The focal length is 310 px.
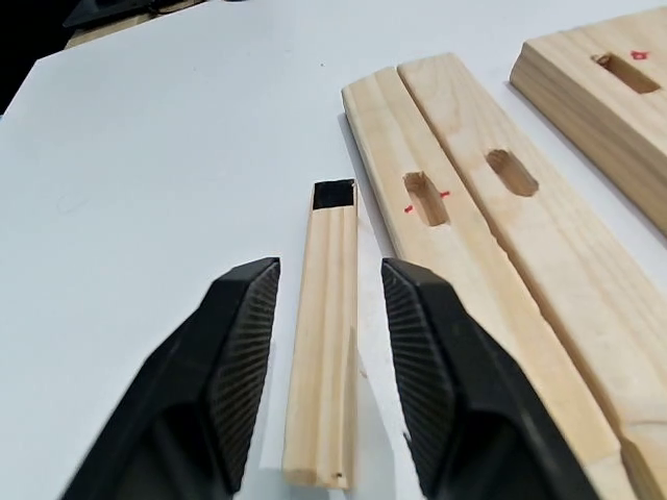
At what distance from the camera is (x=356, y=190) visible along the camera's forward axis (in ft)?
0.57

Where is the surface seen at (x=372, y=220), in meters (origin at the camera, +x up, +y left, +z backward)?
(0.021, -0.022, -0.169)

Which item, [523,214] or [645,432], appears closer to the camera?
[645,432]

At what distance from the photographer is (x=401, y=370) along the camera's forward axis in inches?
3.09

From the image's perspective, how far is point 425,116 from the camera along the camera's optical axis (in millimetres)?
177

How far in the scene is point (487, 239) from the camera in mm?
128

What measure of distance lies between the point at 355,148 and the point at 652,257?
15.6 centimetres

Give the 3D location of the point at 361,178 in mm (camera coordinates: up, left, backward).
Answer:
(48, -17, -188)

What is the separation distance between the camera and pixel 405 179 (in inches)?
6.09

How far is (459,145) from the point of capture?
0.16 meters

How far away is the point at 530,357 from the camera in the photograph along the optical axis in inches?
4.04

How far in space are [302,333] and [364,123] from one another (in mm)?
125

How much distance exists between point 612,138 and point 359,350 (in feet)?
0.50

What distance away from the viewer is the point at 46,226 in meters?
0.22

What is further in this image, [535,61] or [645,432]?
[535,61]

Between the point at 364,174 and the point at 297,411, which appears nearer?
the point at 297,411

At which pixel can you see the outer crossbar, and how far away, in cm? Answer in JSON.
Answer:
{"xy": [326, 395], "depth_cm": 11.3}

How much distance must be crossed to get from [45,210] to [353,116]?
23.0cm
